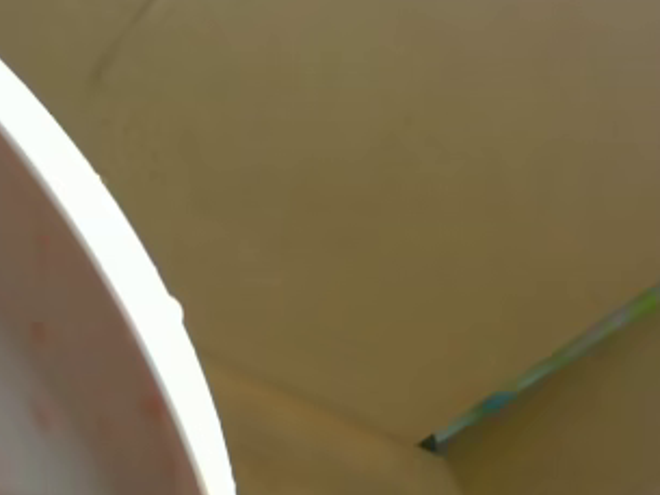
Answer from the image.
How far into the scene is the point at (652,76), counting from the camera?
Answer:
around 70.2 centimetres
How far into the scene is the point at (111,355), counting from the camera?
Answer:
around 9.0 centimetres
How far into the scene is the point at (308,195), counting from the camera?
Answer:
around 65.2 centimetres
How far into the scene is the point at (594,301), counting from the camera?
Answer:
around 90.0 centimetres
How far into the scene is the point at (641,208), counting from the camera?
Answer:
around 81.7 centimetres
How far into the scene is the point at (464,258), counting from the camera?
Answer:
around 77.7 centimetres
